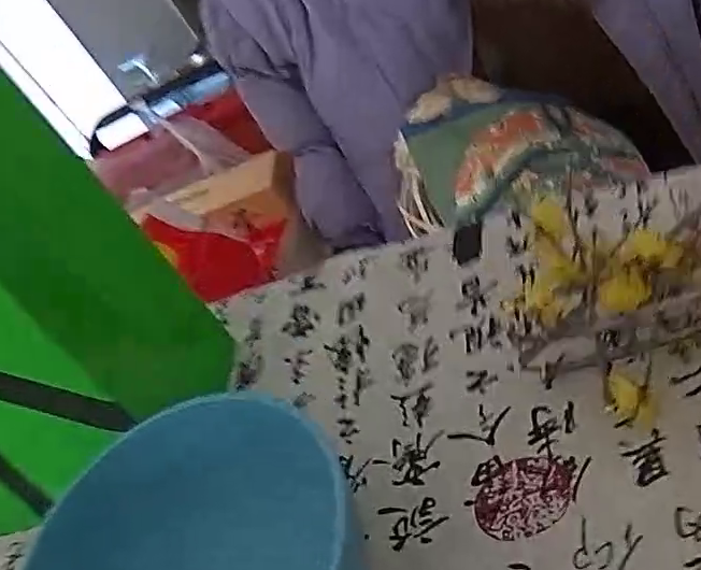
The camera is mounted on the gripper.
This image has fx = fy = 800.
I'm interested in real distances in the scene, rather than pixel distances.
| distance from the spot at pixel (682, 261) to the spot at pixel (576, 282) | 43 millimetres |
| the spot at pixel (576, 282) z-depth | 296 millimetres |
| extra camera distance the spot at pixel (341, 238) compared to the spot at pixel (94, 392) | 617 millimetres |
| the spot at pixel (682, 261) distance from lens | 292 millimetres |
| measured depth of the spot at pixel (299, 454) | 281 millimetres |
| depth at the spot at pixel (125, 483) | 309 millimetres |
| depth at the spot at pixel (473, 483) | 305 millimetres |
